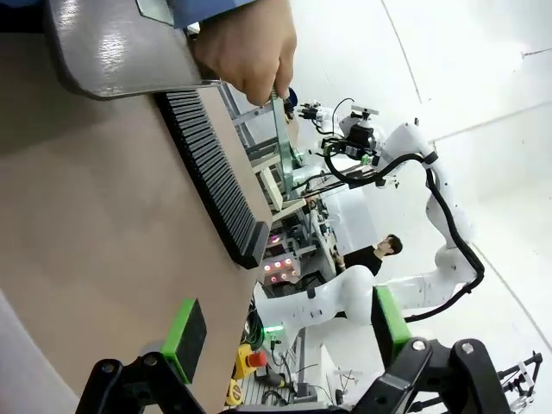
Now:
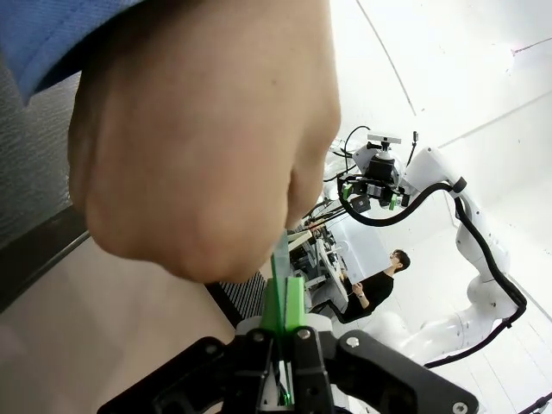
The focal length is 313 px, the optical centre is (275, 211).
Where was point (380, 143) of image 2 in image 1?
[361, 113]
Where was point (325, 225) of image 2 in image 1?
[320, 197]
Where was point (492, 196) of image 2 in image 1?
[490, 192]
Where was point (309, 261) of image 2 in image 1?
[302, 232]
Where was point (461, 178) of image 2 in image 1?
[433, 153]
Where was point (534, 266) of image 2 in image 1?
[521, 265]
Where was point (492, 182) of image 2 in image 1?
[491, 178]
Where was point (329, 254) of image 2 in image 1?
[321, 225]
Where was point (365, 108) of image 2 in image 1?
[372, 91]
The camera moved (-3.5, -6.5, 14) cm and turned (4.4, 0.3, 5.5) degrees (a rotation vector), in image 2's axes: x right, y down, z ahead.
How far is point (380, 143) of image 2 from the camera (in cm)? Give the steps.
Same point in image 1: (361, 113)
Lens distortion: too large to triangulate
Depth by eye ~ 67.0 cm
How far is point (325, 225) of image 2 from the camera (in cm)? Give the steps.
Same point in image 1: (320, 197)
Lens distortion: small
Corrected for the turn = (320, 197) rotated by (-4.4, -0.3, -5.5) degrees = (318, 217)
Disparity in y = 217 - 225 = -8 px, too small to triangulate
Depth by eye ~ 265.0 cm
